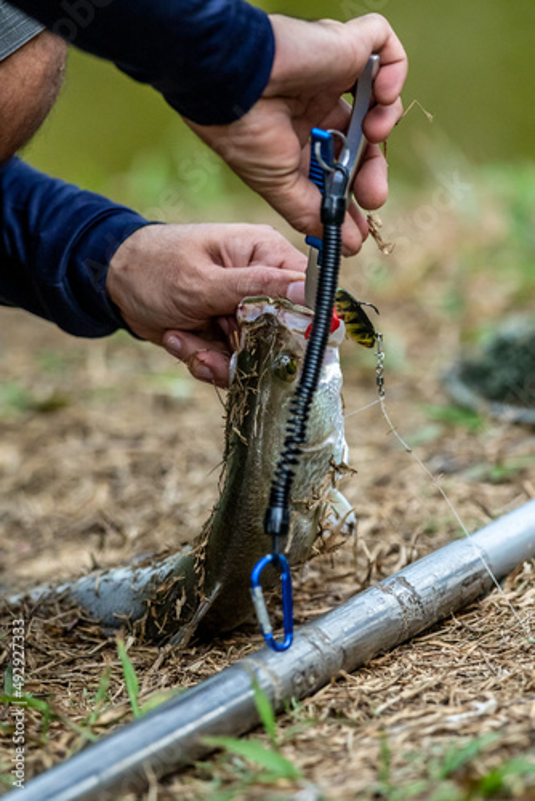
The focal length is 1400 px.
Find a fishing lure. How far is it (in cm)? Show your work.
Position in the image: (356, 319)
Edge pixels: (338, 289), (372, 346)
Apparent size = sqrt((372 - 338)^2 + (346 - 289)^2) = 66 px
Physical size: about 4.0 cm
Depth = focal length * physical size / apparent size = 1400 * 4.0 / 66 = 84.8 cm
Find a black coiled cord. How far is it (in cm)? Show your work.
Position in the image: (309, 366)
Edge pixels: (274, 551), (341, 170)
Apparent size = sqrt((341 - 274)^2 + (551 - 170)^2) = 387 px
Physical size: about 20.8 cm
Depth = focal length * physical size / apparent size = 1400 * 20.8 / 387 = 75.2 cm
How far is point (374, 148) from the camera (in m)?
0.813
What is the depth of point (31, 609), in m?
0.970
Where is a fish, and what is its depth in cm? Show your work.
Position in the image: (242, 492)
Edge pixels: (156, 639), (341, 322)
Apparent size = sqrt((341 - 156)^2 + (639 - 322)^2) = 367 px
Physical size: about 22.5 cm
Depth = focal length * physical size / apparent size = 1400 * 22.5 / 367 = 85.8 cm
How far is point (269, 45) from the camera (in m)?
0.732
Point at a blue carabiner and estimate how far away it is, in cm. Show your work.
Position in the image: (285, 601)
Edge pixels: (269, 553), (277, 649)
Apparent size = sqrt((277 - 269)^2 + (649 - 553)^2) = 96 px
Physical size: about 5.2 cm
Depth = focal length * physical size / apparent size = 1400 * 5.2 / 96 = 75.8 cm
